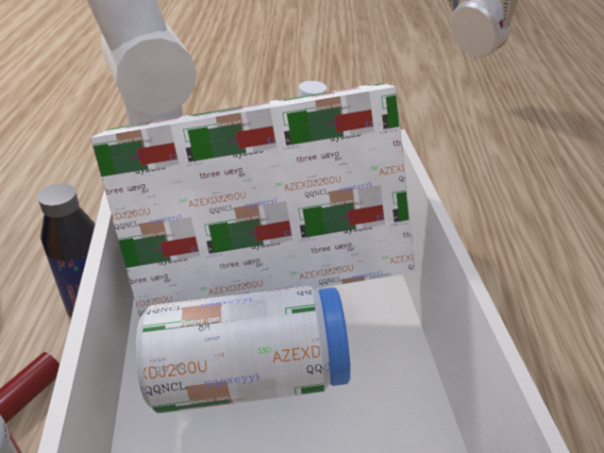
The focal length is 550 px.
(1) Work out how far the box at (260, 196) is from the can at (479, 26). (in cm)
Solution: Approximately 51.7 cm
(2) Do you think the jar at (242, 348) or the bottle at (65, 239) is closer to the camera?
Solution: The jar
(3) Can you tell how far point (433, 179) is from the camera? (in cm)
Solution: Approximately 73.3 cm
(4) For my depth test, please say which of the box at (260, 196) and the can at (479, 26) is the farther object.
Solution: The can
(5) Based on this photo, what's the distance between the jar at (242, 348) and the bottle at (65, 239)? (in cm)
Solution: Approximately 19.5 cm
